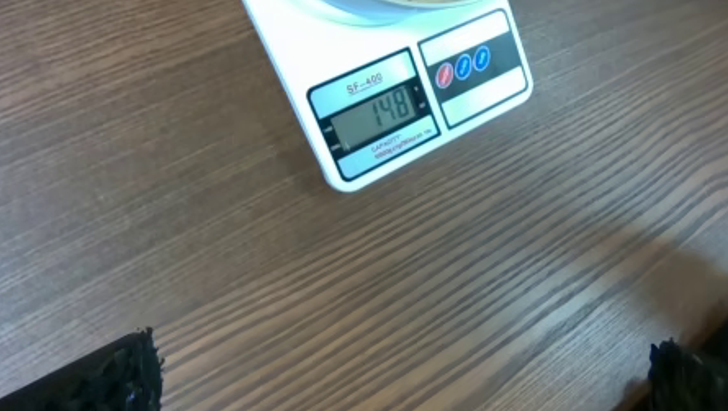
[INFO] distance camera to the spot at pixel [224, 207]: 0.292 m
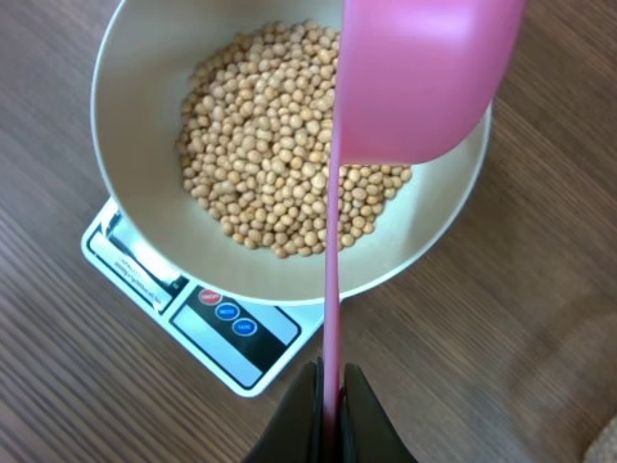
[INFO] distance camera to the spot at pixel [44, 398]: 0.290 m
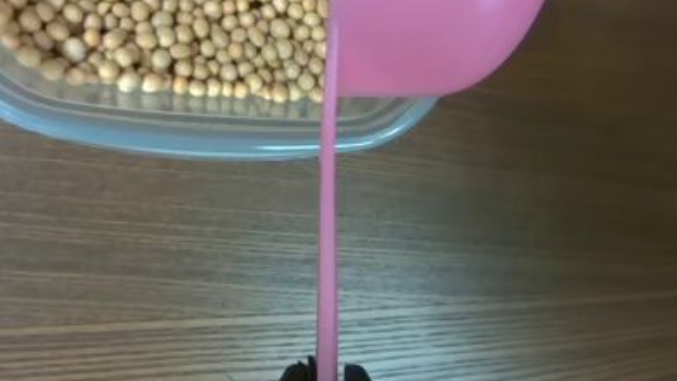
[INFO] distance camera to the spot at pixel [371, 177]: 0.280 m
